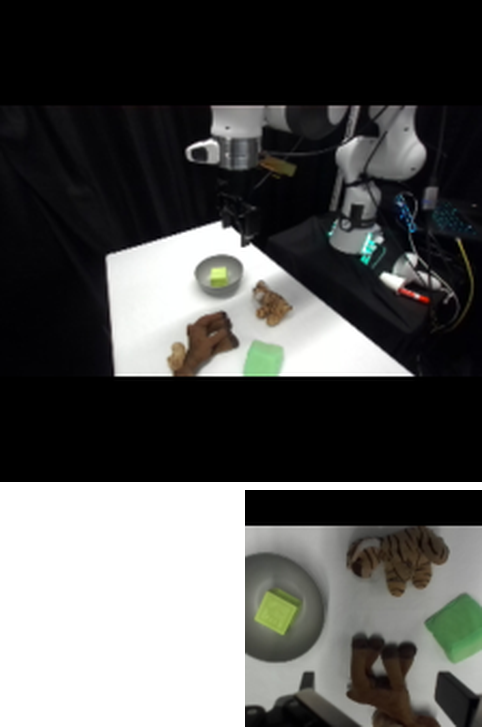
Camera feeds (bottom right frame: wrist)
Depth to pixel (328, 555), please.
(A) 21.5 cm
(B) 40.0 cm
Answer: (B) 40.0 cm
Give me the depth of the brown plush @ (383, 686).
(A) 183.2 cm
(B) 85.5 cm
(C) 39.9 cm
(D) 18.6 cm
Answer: (C) 39.9 cm
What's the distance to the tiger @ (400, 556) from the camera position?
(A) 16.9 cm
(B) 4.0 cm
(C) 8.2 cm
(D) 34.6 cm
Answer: (D) 34.6 cm
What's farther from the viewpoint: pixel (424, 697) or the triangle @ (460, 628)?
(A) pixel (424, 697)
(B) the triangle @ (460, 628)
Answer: (A) pixel (424, 697)
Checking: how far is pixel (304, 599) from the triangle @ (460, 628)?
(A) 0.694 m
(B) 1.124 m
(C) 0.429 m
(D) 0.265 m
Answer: (D) 0.265 m
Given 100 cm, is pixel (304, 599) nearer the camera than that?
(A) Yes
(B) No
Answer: (A) Yes
